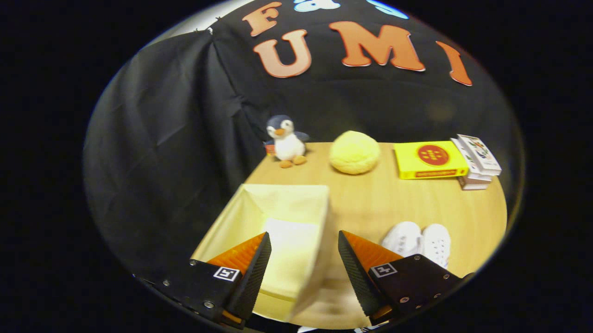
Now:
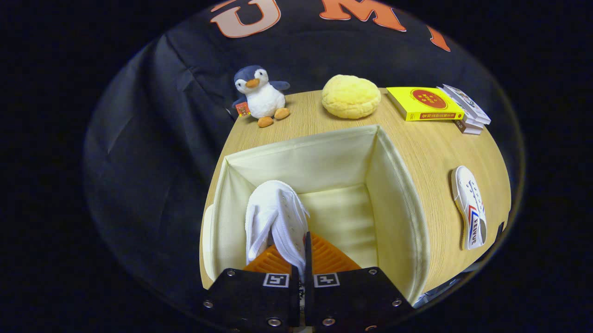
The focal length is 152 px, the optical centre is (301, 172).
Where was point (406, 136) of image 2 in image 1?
[392, 195]
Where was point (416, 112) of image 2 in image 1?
[410, 171]
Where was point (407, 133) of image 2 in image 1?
[395, 192]
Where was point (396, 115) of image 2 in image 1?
[392, 173]
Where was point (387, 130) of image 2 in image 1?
[375, 189]
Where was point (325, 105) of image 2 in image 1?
[330, 159]
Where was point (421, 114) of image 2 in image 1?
[416, 173]
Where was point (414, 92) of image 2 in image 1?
[419, 149]
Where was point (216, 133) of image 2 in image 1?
[251, 158]
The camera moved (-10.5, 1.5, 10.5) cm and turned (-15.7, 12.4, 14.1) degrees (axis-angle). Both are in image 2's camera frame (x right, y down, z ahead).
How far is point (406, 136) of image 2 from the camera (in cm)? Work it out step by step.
Match in image 1: (392, 195)
Lens distortion: too large to triangulate
Estimated depth ≈ 32.5 cm
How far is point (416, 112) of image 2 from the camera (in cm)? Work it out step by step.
Match in image 1: (410, 171)
Lens distortion: too large to triangulate
Estimated depth ≈ 30.7 cm
